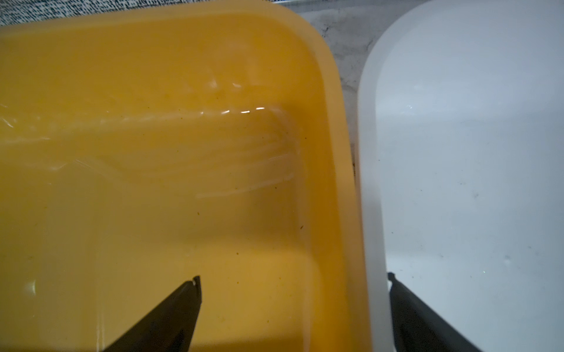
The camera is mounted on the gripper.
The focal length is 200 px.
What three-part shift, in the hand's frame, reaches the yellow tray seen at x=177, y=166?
8.6 centimeters left, then 2.8 centimeters up, then 7.8 centimeters forward
